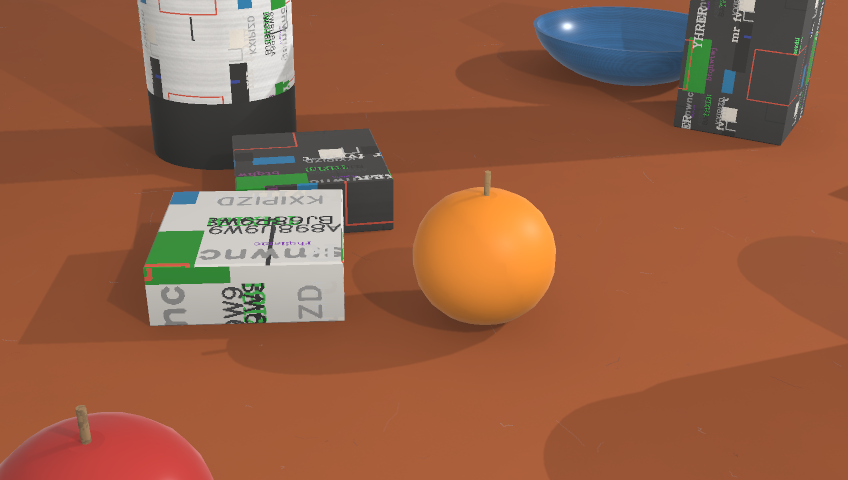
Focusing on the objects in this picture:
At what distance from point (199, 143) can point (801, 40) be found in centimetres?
36.9

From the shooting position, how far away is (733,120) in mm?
622

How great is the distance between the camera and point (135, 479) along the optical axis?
9.11 inches

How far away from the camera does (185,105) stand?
0.55m

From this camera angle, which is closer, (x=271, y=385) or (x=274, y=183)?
(x=271, y=385)

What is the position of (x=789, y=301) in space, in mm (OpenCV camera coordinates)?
(164, 28, 427)

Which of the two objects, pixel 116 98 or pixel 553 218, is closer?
pixel 553 218

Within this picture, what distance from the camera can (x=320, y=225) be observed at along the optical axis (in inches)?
16.71

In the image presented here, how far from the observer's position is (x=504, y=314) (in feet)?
1.26

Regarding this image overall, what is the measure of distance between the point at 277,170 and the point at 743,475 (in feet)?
0.89

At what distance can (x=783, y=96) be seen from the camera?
1.969 ft

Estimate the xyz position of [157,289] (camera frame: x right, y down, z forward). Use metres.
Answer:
(-0.109, 0.020, 0.391)

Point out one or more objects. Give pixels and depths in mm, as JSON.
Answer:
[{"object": "box", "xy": [321, 170], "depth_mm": 484}]

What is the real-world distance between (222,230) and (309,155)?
0.10 metres

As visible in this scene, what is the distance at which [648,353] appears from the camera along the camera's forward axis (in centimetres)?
38.6

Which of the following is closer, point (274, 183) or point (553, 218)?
point (274, 183)

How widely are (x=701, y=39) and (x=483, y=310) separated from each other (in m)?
0.32

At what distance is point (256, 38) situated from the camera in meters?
0.54
